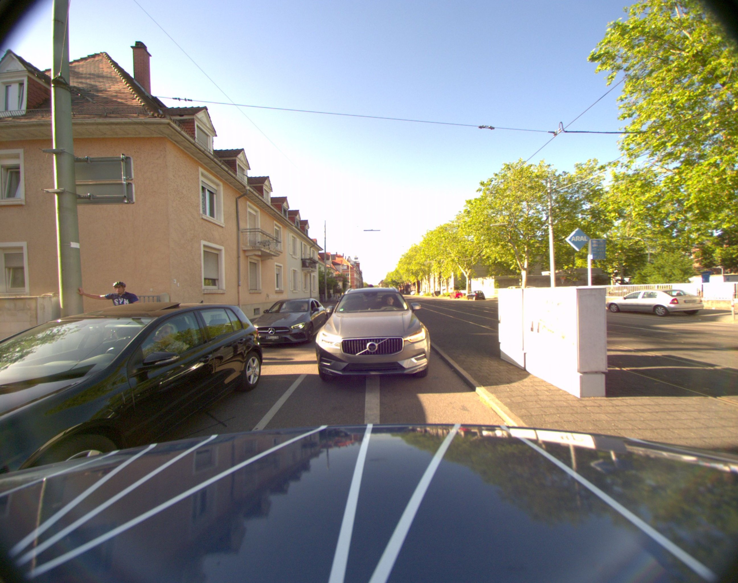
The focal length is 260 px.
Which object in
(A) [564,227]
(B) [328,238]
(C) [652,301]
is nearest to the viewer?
(C) [652,301]

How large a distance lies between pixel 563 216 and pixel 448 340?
2690cm

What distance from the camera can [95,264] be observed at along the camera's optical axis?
9131 millimetres

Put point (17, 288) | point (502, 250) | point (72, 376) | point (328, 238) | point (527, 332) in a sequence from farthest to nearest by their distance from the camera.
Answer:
point (328, 238) → point (502, 250) → point (17, 288) → point (527, 332) → point (72, 376)

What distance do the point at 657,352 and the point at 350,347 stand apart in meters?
7.03

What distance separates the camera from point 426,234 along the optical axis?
200 ft

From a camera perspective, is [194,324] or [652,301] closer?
[194,324]

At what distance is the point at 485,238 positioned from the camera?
30604mm

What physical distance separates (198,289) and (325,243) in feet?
94.6

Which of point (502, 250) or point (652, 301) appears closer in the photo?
point (652, 301)

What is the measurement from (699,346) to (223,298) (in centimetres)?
1646

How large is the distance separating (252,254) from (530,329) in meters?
14.4

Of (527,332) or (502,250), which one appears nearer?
(527,332)

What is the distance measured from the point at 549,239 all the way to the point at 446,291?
43594mm

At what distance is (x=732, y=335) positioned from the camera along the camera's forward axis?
7.99 metres

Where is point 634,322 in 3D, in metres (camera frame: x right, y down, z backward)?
(11.90, 1.25, -11.67)

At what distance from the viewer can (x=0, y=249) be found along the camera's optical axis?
923 centimetres

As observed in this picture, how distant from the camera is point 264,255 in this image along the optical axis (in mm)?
16074

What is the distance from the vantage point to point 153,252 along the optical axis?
30.2ft

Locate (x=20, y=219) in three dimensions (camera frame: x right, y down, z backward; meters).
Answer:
(-12.37, -2.64, -9.17)

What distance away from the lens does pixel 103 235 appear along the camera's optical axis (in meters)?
9.20

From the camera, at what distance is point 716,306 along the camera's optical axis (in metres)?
14.7

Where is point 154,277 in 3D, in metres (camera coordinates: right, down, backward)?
(-7.71, -0.59, -9.24)
